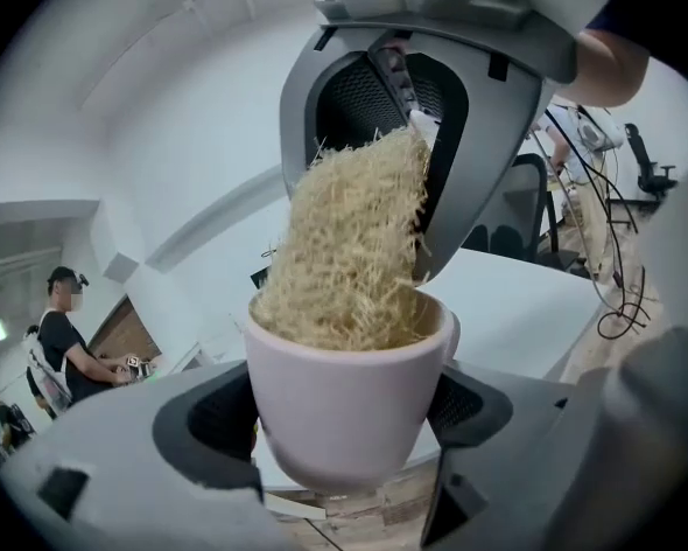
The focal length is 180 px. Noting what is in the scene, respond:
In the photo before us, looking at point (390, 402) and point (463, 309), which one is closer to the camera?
point (390, 402)

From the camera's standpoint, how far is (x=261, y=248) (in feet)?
3.62

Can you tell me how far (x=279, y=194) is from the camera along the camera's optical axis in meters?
1.03

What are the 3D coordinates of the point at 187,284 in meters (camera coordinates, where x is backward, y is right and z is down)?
(-1.108, -1.229, 0.072)

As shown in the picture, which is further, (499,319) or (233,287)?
(233,287)

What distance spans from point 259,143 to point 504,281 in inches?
49.71

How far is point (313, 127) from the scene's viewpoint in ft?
0.21

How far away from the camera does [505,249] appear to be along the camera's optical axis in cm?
55.9

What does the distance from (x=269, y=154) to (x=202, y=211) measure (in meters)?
0.55

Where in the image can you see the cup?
(343, 379)

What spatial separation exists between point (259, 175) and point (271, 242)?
42.2 centimetres

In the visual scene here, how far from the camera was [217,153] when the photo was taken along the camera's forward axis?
802 millimetres

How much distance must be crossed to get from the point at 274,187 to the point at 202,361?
4.590 ft

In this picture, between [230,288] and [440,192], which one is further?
[230,288]

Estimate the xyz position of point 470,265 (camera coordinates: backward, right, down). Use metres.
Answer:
(-0.433, 0.355, -0.027)

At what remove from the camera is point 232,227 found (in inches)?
41.49

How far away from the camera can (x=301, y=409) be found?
7.3 centimetres

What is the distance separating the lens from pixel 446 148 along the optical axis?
0.150 feet
